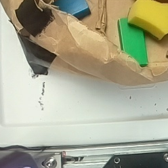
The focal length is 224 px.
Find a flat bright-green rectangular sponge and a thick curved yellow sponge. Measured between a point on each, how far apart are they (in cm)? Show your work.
Flat bright-green rectangular sponge: pixel (133, 40), depth ≈ 26.8 cm
Thick curved yellow sponge: pixel (153, 15), depth ≈ 25.1 cm
Gap in the image plane ≈ 3.4 cm
Depth gap = 26.8 - 25.1 = 1.7 cm
Distance = √(gap in the image plane² + depth gap²) = √(3.4² + 1.7²) = 3.8 cm
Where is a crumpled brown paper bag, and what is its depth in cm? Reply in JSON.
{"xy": [78, 50], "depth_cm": 16.8}
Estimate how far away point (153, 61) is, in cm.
28.1
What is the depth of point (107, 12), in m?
0.288
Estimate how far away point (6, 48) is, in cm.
29.1
